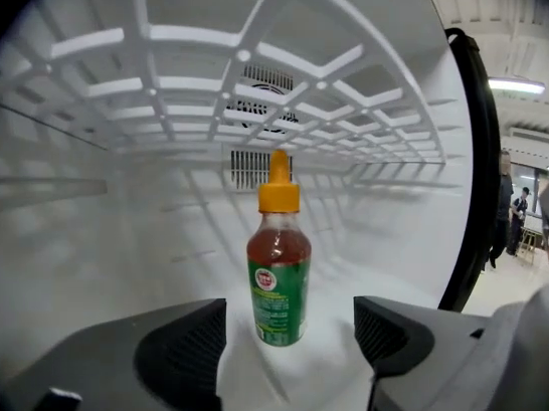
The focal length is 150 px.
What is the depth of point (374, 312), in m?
0.060
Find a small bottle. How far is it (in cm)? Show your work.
Position in the image: (280, 259)
Endpoints: (246, 249), (311, 249)
Apparent size = 311 − 246 = 65 px
Physical size ≈ 4.7 cm
Depth = focal length × physical size / apparent size = 150 × 4.7 / 65 = 10.8 cm
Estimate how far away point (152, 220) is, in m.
0.126
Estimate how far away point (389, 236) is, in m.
0.216
